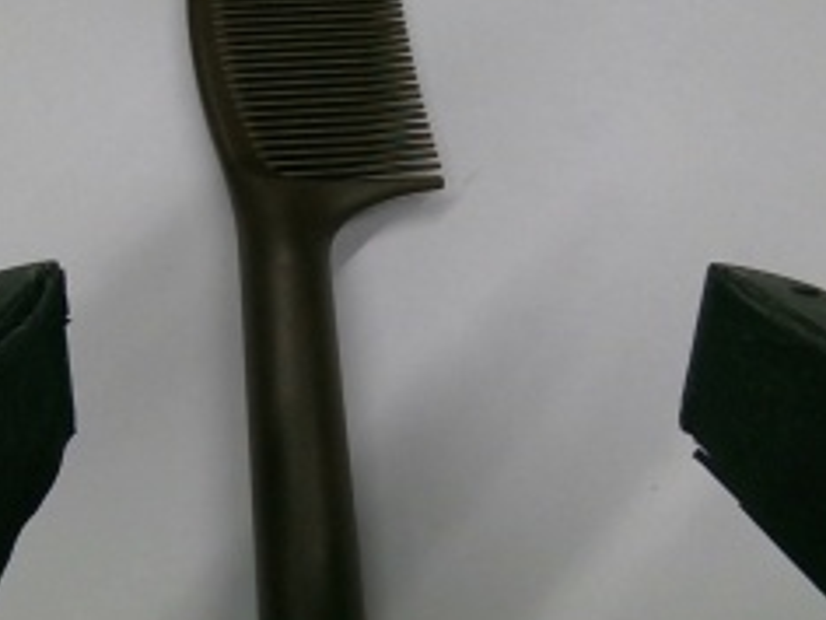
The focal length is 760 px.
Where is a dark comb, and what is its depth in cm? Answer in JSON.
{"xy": [295, 5], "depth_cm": 18.2}
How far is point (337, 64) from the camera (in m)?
0.176
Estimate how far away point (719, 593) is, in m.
0.141
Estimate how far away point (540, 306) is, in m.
0.159
